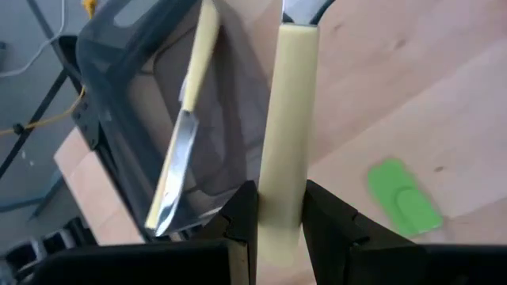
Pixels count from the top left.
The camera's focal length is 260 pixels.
Prompt: Next: overall length of the cream knife handle at (282,180). Say it as you would aloud.
Response: Three inches

Prompt: How far from the camera would you say the cream knife handle at (282,180) is? Say it as you would aloud.
Response: Four inches

